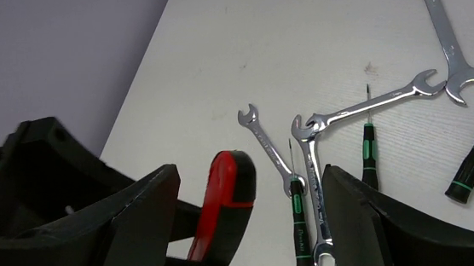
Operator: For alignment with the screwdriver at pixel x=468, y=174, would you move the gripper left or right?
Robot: It's right for the screwdriver at pixel x=468, y=174.
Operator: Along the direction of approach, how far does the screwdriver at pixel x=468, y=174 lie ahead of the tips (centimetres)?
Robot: 7.4 cm ahead.
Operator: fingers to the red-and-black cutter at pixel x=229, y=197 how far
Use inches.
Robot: The fingertips are 0.6 in from the red-and-black cutter at pixel x=229, y=197.
